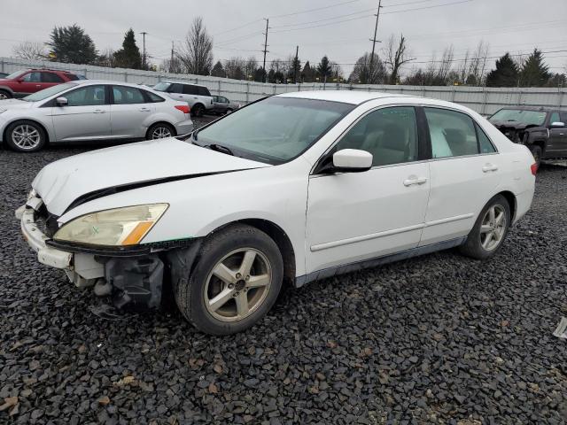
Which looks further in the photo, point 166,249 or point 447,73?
point 447,73

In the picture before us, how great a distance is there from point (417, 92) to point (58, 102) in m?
27.6

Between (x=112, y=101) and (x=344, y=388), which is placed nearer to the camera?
(x=344, y=388)

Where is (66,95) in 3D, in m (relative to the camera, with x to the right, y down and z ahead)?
(-4.32, -2.33, 8.71)

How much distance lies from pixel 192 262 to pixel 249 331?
27.1 inches

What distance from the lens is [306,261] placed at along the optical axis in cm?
304

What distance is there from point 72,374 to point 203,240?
992mm

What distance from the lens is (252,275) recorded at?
2873mm

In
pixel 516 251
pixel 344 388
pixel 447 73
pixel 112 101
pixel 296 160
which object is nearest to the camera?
pixel 344 388

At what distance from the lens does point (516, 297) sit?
12.3 feet

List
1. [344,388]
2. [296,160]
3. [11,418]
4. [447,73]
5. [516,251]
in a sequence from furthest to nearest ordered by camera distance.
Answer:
[447,73], [516,251], [296,160], [344,388], [11,418]

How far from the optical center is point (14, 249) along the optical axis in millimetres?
3928

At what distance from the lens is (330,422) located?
7.17ft

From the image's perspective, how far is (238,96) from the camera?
111ft

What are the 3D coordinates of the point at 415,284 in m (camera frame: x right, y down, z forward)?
(1.14, 0.62, 3.79)

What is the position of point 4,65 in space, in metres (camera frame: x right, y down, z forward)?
(-17.75, -9.34, 27.91)

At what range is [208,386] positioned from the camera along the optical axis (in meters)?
2.36

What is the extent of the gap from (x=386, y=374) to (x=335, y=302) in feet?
2.77

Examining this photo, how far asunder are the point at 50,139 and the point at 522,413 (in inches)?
353

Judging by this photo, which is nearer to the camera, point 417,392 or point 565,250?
point 417,392

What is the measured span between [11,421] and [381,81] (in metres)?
58.8

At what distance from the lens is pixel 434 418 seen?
2273mm

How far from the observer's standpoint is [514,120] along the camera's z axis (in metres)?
11.8
